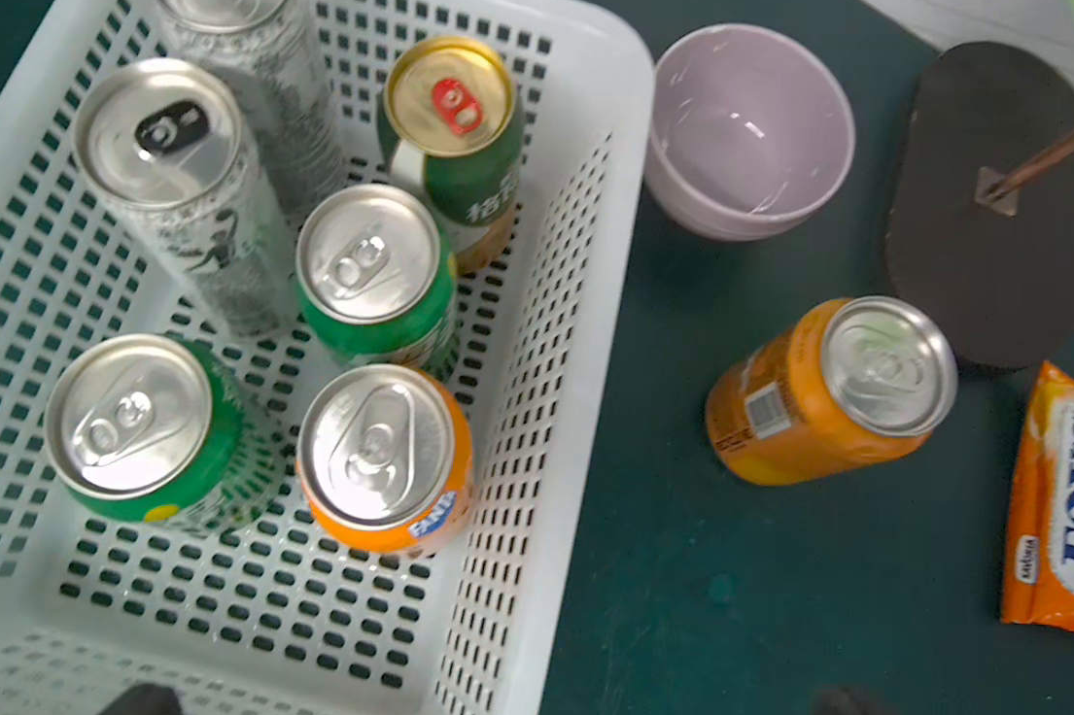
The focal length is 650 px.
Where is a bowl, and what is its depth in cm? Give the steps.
Position in the image: (752, 115)
Endpoints: (739, 240), (764, 28)
Size in the image = √((764 − 739)² + (240 − 28)²) = 213 px
Real size ≈ 12.2 cm
Distance from the camera = focal length × real size ÷ size in the image = 650 × 12.2 ÷ 213 = 37.2 cm
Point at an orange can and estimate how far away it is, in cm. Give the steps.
Position in the image: (844, 394)
Endpoints: (705, 417), (954, 357)
Size in the image = √((954 − 705)² + (417 − 357)²) = 256 px
Real size ≈ 11.5 cm
Distance from the camera = focal length × real size ÷ size in the image = 650 × 11.5 ÷ 256 = 29.2 cm
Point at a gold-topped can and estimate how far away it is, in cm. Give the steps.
Position in the image: (448, 119)
Endpoints: (386, 166), (521, 143)
Size in the image = √((521 − 386)² + (166 − 143)²) = 137 px
Real size ≈ 6.0 cm
Distance from the camera = focal length × real size ÷ size in the image = 650 × 6.0 ÷ 137 = 28.5 cm
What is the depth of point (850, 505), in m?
0.37
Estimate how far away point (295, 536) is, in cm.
34.2
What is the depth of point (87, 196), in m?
0.32
